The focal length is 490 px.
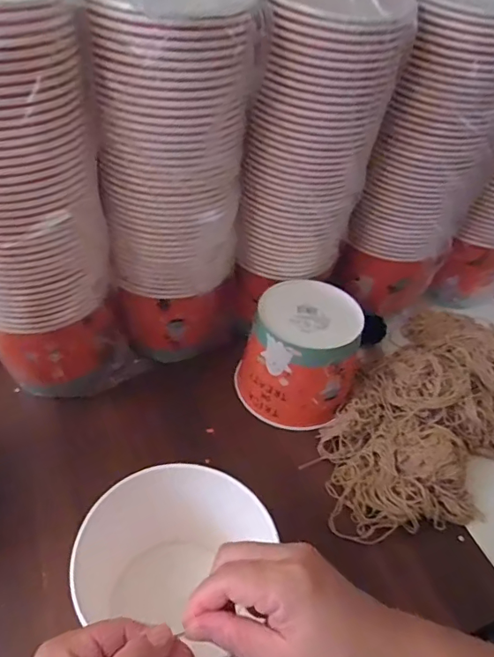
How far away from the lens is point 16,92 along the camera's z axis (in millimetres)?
398

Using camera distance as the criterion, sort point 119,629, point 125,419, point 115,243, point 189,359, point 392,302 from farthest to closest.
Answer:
point 392,302, point 189,359, point 125,419, point 115,243, point 119,629

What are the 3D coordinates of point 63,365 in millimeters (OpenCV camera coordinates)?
(-230, 48, 606)

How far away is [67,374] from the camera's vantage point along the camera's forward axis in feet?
2.03

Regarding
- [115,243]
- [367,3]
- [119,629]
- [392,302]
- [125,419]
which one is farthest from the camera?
[392,302]

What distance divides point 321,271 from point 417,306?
0.30 metres

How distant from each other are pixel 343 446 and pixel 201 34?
46.1 centimetres

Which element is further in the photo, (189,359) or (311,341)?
(189,359)

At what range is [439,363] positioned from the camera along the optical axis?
64.7cm

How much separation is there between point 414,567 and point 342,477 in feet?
0.40

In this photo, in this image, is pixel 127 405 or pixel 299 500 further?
pixel 127 405

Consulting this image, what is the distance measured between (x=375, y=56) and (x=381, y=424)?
0.41 metres

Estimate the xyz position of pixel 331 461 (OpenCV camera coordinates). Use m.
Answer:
(0.106, 0.169, 0.612)

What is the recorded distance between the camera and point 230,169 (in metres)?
0.54

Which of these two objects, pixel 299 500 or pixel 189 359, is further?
pixel 189 359

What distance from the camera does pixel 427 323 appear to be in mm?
780

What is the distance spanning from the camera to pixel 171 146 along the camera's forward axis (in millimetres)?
475

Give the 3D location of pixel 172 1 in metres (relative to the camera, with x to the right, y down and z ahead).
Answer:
(-0.057, -0.248, 0.396)

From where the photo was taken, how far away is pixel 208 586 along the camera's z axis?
10.64 inches

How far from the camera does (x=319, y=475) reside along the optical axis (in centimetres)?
59.8

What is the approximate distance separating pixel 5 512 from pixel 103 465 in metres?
0.12

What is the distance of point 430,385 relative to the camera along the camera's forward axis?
62.9 centimetres

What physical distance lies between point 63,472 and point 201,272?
0.948ft
